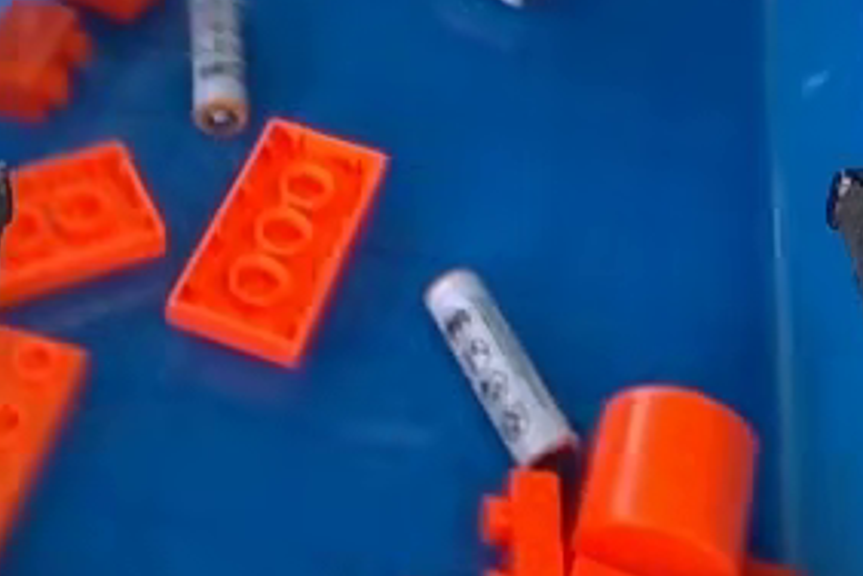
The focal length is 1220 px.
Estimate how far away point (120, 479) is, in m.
0.23
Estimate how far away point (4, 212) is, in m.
0.10
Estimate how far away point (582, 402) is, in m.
0.25
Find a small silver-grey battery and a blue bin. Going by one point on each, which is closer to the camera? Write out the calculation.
Small silver-grey battery: pixel (491, 356), depth ≈ 24.7 cm
Blue bin: pixel (622, 142), depth ≈ 30.6 cm
Comparison: 24.7 < 30.6
Closer: small silver-grey battery
